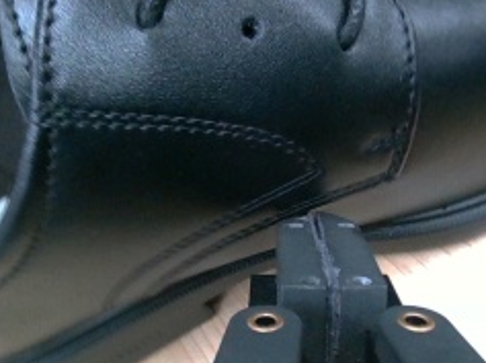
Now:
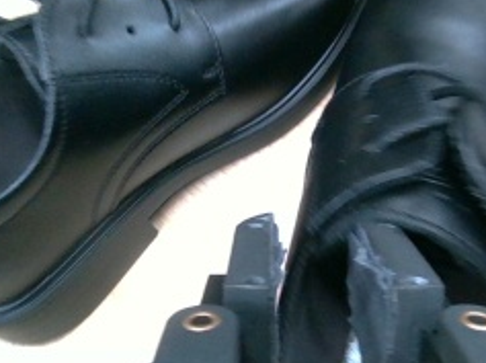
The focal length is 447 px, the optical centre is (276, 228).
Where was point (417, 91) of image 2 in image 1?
out of view
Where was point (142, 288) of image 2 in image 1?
out of view
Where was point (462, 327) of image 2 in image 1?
on the gripper
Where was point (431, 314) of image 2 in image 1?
on the gripper
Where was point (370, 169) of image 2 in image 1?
out of view
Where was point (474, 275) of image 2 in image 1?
out of view
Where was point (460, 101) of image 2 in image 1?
out of view
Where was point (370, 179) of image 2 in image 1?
out of view
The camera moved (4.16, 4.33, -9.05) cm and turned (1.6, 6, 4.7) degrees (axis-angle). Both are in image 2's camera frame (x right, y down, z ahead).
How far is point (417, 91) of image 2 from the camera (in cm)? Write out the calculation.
In image 1: out of view, so can't triangulate
Depth by eye ≈ 12.8 cm
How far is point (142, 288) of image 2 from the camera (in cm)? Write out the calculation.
In image 1: out of view, so can't triangulate
Depth by eye ≈ 22.1 cm
